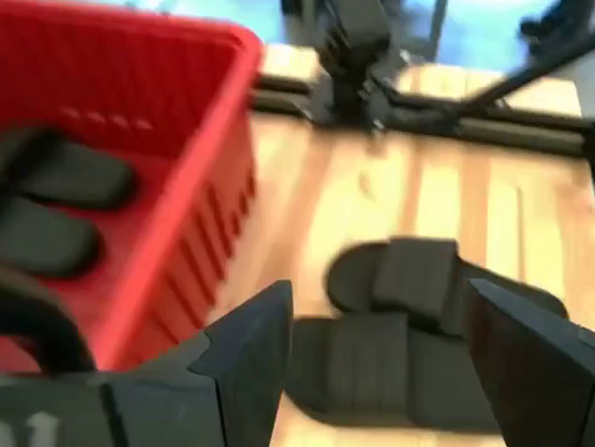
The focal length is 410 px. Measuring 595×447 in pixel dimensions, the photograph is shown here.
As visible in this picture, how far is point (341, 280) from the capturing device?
445 millimetres

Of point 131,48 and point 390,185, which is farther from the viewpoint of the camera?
point 390,185

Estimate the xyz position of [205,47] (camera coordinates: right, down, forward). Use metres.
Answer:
(-0.093, -0.181, 0.431)

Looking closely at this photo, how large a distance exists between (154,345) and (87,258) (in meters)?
0.238

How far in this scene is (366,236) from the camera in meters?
0.506

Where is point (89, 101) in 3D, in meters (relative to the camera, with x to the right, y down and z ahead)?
(-0.253, -0.150, 0.528)

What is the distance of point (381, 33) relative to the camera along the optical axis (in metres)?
0.507

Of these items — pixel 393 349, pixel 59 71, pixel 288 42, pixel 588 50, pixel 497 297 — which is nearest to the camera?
pixel 497 297

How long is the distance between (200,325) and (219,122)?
0.203 meters

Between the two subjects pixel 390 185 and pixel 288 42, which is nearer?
pixel 390 185

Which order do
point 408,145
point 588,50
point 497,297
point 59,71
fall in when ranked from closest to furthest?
point 497,297, point 588,50, point 59,71, point 408,145

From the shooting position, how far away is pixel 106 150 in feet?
1.950

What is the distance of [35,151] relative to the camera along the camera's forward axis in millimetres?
548

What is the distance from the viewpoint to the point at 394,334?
0.359 meters

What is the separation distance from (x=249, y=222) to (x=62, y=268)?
0.213 meters

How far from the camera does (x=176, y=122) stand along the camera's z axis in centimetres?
52.5

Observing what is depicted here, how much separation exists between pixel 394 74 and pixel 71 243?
525mm

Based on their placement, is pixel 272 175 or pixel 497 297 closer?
pixel 497 297

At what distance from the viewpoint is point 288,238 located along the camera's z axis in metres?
0.516

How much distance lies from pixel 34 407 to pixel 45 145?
61.2 cm

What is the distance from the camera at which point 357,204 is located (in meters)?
0.538

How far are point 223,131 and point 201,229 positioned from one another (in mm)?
87

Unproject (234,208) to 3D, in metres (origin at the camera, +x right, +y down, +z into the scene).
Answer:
(-0.069, -0.017, 0.465)
